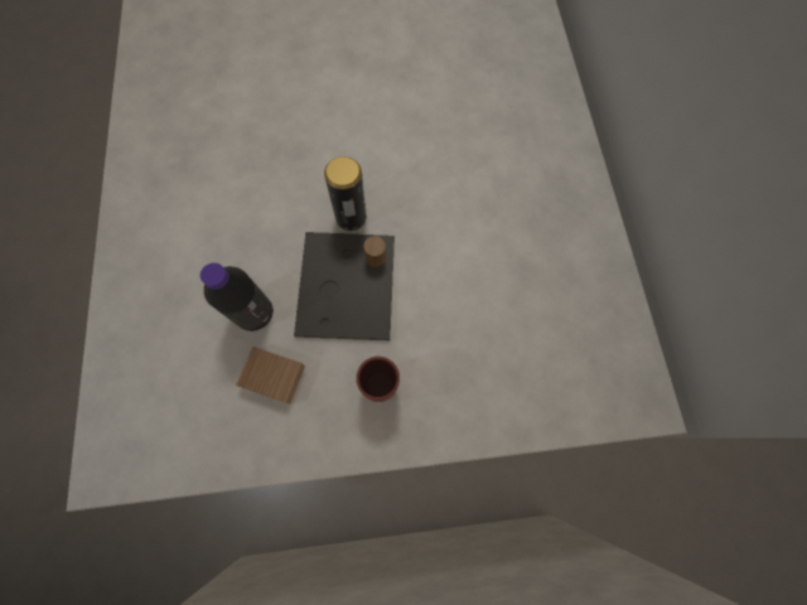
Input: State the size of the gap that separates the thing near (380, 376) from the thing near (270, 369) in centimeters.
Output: about 9 cm
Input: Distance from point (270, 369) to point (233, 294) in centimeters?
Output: about 13 cm
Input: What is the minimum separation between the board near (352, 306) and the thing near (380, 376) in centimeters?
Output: about 5 cm
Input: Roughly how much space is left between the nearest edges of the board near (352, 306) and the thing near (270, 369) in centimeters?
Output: about 4 cm
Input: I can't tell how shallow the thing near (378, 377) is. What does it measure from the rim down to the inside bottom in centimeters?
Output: about 8 cm
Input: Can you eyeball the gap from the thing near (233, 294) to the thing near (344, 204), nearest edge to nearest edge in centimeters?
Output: about 16 cm
